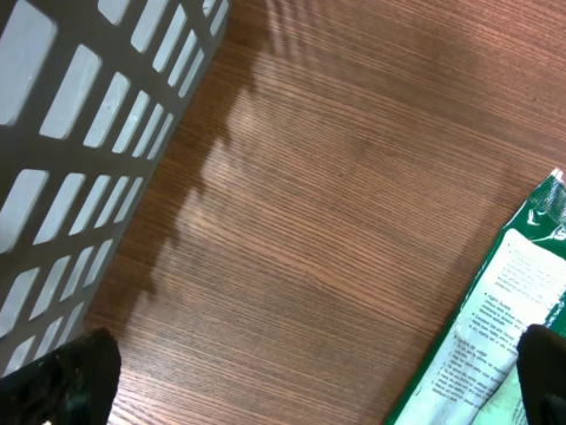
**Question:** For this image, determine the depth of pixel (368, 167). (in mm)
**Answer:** About 249 mm

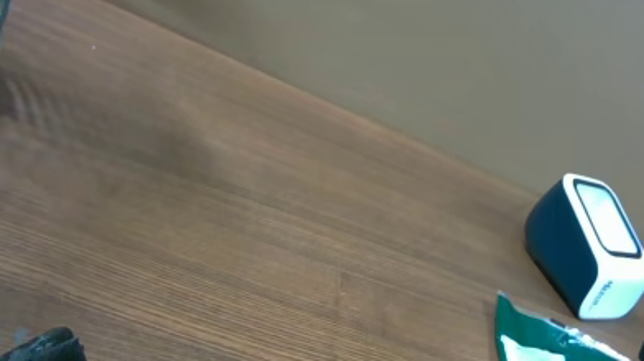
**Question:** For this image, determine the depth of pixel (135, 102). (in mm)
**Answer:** About 452 mm

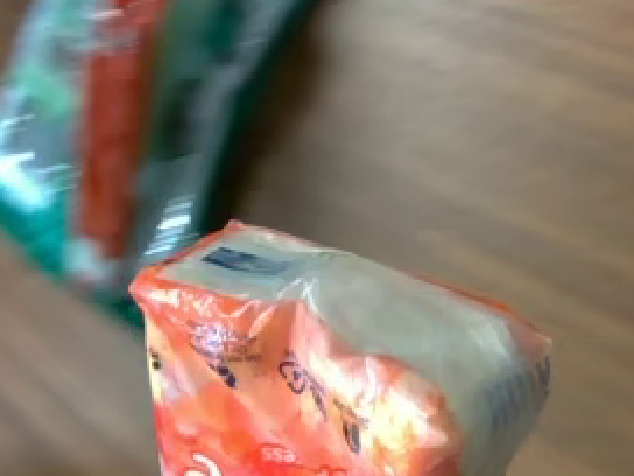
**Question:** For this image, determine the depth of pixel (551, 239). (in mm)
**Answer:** About 239 mm

